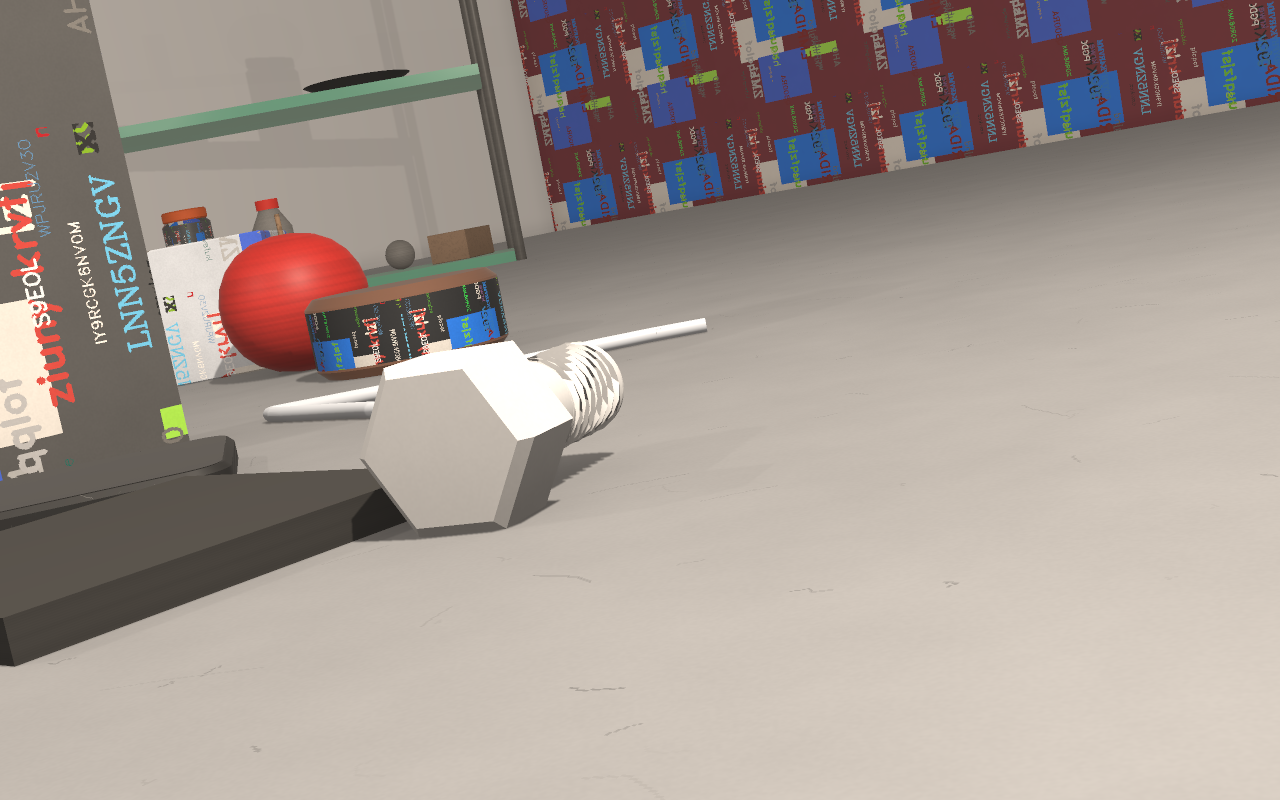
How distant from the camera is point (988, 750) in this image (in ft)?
0.439

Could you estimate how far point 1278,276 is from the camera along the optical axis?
0.414 m

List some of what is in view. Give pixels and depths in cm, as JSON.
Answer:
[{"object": "tile", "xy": [171, 549], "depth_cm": 26.7}, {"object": "can", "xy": [404, 322], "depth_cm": 63.4}]

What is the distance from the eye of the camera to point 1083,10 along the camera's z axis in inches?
137.53

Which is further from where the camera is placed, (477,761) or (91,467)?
(91,467)

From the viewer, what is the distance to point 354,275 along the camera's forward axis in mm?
739

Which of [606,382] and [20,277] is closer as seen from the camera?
[606,382]

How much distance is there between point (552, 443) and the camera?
275mm

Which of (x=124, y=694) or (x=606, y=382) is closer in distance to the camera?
(x=124, y=694)

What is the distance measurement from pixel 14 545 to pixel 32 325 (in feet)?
0.596

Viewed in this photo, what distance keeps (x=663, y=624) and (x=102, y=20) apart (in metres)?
3.581

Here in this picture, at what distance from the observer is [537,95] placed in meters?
4.515

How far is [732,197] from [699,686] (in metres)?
4.062

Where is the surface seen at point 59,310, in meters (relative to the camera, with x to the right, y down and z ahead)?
(-0.179, -0.028, 0.475)

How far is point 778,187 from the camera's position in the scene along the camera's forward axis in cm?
408.4

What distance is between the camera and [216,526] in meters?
0.283

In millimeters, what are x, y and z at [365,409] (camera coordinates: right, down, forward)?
(-86, 3, 484)
